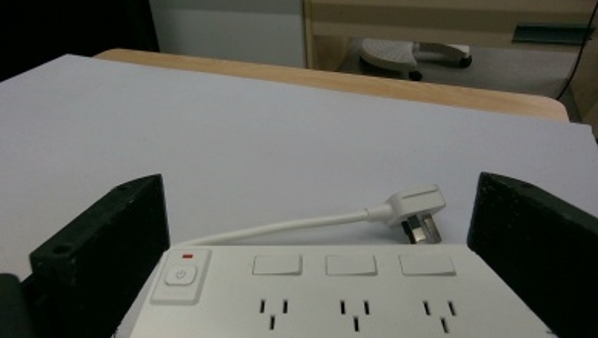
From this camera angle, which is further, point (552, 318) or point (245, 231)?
point (245, 231)

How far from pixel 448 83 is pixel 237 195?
65.04 inches

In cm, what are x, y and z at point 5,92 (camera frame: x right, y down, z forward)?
(-46.1, -12.0, 50.4)

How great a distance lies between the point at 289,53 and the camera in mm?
1494

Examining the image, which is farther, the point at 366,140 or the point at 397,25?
the point at 397,25

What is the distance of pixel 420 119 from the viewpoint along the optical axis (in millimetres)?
361

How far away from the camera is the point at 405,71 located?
173.2 cm

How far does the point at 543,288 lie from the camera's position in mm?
75

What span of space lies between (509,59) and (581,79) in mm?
423

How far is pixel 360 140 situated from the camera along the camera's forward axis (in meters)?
0.34

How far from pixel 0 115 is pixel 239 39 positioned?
1191mm

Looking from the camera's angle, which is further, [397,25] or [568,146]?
[397,25]

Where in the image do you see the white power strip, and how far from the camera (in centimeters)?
(332, 295), 18.7 centimeters

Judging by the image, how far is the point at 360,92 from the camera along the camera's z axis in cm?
45.0

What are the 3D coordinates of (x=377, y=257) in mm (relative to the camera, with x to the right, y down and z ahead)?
(47, 53, 204)

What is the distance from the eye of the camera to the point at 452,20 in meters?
1.20

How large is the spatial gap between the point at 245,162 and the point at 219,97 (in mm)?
150

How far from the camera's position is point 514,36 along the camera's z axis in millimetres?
1152
